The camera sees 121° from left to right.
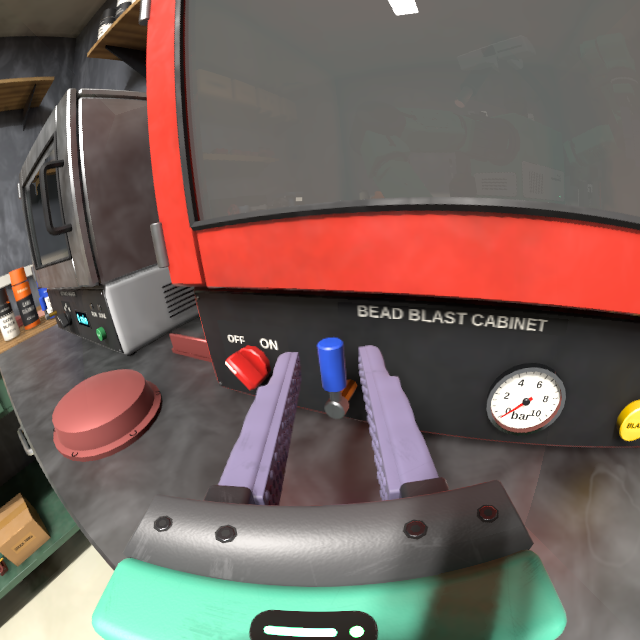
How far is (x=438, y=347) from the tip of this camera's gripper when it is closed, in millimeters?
74

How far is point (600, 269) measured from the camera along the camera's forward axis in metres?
0.11

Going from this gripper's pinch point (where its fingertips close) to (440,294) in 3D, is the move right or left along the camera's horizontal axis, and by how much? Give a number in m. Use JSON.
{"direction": "right", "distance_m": 0.059}

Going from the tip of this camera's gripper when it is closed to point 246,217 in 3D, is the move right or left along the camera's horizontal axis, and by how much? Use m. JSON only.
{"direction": "left", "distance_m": 0.052}

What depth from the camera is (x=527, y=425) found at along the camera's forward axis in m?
0.17

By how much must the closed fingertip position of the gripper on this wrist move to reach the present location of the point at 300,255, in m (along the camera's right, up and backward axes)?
(-0.017, 0.063, -0.015)

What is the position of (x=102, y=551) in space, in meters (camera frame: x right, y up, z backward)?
(-0.153, -0.163, -0.129)

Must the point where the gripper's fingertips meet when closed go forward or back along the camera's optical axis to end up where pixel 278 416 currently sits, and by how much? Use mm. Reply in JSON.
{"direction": "back", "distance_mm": 60}

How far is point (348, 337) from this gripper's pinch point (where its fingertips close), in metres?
0.05

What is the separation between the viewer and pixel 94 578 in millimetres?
621

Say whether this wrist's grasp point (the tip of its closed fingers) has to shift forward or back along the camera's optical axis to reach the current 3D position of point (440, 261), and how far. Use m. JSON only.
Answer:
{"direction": "back", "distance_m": 0.020}

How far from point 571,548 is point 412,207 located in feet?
0.75

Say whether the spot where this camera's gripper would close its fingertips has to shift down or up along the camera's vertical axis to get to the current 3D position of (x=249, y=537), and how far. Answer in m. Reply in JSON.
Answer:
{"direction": "down", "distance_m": 0.018}

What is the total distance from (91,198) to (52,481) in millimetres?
362

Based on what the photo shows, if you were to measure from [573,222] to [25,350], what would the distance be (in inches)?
37.48

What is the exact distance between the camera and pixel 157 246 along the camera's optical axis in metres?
0.23

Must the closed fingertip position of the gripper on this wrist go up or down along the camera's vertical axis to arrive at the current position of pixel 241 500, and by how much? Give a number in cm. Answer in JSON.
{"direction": "down", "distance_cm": 2.2}

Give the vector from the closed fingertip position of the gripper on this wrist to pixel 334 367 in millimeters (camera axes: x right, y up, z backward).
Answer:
(3, -5, -16)

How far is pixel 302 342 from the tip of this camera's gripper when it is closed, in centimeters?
7.0

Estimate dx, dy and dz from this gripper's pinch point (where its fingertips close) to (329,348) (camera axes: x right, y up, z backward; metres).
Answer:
(0.000, 0.007, -0.011)
